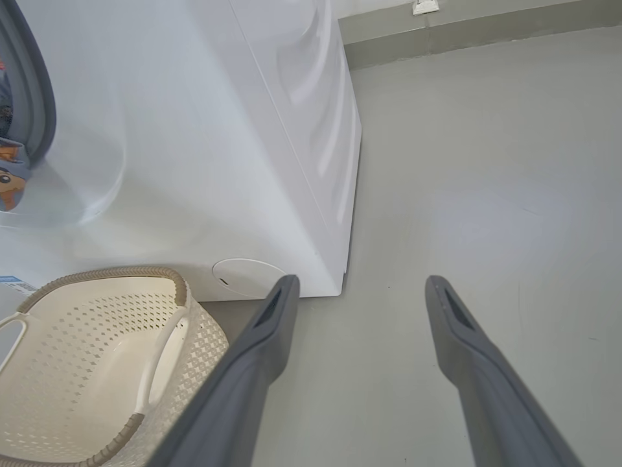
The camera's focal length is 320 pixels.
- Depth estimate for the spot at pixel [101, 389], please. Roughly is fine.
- Approximately 49 centimetres.
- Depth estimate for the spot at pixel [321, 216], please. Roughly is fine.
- Approximately 37 centimetres.
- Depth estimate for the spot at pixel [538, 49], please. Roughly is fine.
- Approximately 66 centimetres.
